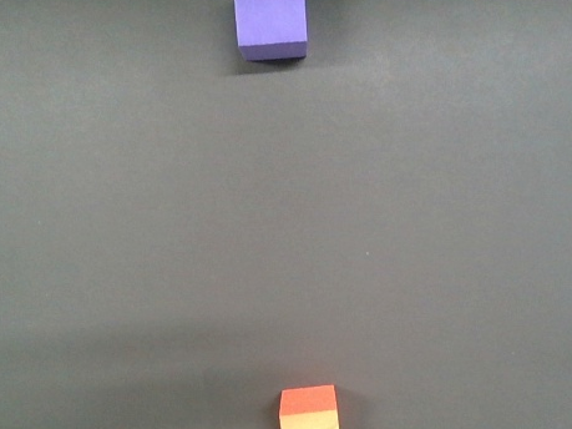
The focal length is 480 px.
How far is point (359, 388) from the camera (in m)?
0.560
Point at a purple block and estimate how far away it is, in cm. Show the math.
Location: (271, 6)
Endpoints: (236, 21), (306, 18)
Size in pixels = sqrt((306 - 236)^2 + (21 - 18)^2) = 70 px
Physical size: about 6.1 cm
Distance = focal length * physical size / size in pixels = 480 * 6.1 / 70 = 41.8 cm
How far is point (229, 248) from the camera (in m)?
0.524
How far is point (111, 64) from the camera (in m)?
0.483
